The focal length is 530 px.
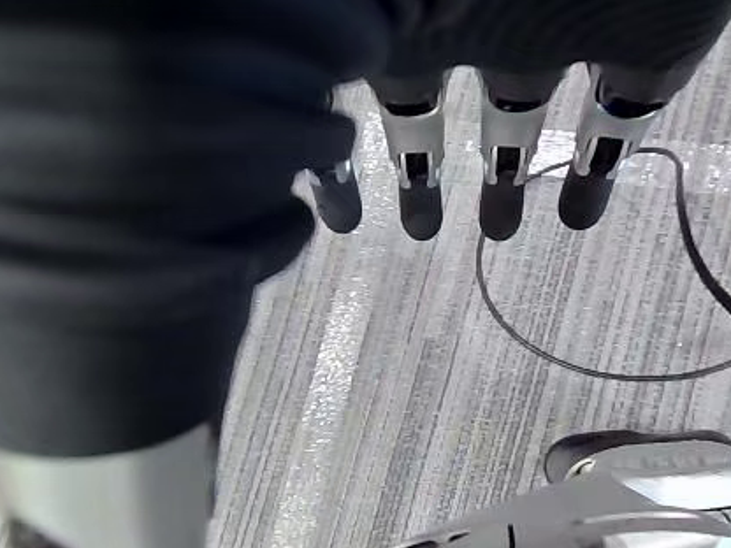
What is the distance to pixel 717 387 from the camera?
499mm

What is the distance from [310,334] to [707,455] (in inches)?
17.65

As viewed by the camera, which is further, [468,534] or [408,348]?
[408,348]

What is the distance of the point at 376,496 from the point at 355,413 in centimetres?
9.8

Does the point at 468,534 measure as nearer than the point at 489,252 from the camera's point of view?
Yes

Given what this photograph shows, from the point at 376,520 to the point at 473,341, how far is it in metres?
0.236

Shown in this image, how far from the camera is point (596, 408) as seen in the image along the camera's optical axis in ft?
1.743

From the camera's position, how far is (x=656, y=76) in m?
0.101

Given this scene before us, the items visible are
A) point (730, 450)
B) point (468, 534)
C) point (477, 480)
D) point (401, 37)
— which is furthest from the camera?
point (477, 480)

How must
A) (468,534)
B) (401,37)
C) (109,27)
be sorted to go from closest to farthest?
(109,27) < (401,37) < (468,534)

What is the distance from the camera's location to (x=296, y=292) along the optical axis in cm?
69.2

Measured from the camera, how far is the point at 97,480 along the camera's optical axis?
0.214ft

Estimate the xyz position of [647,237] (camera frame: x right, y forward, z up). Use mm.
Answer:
(300, 552, 38)

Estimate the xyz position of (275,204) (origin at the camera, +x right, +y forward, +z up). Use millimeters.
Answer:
(-11, 66, 8)

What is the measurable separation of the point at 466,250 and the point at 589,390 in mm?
208

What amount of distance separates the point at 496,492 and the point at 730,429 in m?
0.240

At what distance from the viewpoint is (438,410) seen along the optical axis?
0.591 metres

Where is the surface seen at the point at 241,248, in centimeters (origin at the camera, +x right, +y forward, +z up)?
(-1.5, 6.5, 0.3)

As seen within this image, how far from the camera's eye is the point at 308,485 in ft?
2.076

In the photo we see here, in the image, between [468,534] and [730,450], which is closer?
[468,534]

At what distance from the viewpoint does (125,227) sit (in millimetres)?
57

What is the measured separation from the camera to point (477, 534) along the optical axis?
0.206m

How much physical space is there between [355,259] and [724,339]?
0.415 metres
